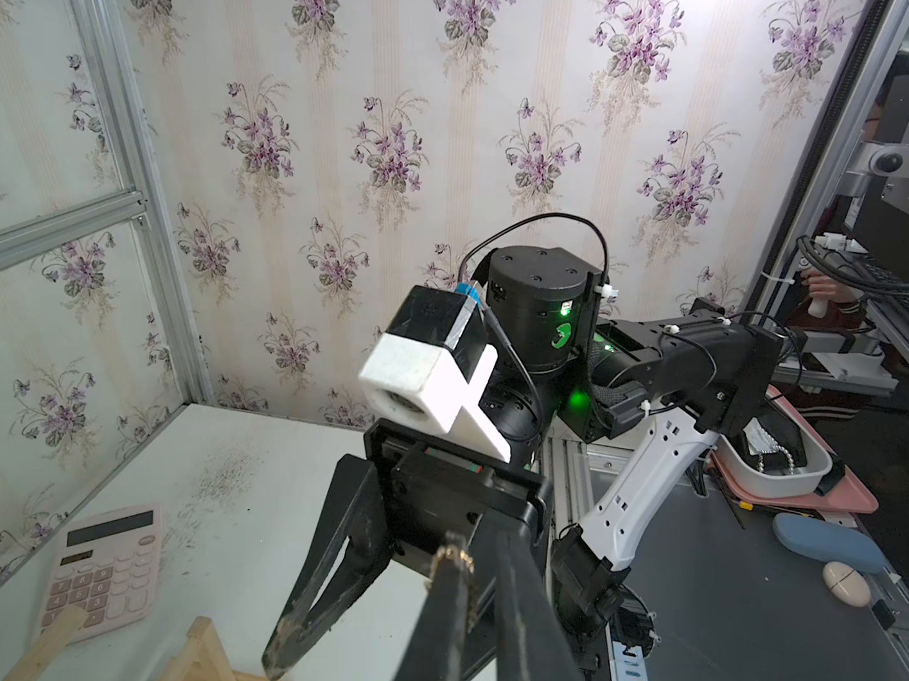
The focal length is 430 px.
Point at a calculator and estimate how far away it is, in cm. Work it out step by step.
Pixel: (108, 550)
Endpoints: (53, 566), (156, 580)
Size in the image = sqrt((156 - 53)**2 + (580 - 566)**2) = 104 px
True size ~ 13.3 cm
Depth = focal length * true size / size in the image = 430 * 13.3 / 104 = 55.0 cm
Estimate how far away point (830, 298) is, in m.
0.730
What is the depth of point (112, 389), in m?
0.736
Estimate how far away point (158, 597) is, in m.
0.572
